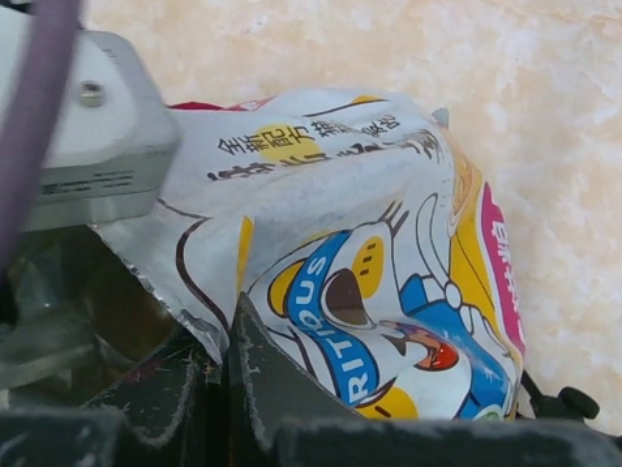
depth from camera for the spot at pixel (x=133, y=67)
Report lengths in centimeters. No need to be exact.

12

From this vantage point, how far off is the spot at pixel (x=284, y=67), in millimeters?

433

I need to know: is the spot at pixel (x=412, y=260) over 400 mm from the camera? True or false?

False.

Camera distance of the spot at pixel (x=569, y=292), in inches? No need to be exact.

17

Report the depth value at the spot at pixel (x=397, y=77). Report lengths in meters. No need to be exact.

0.45

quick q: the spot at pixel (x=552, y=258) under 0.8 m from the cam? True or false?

True.

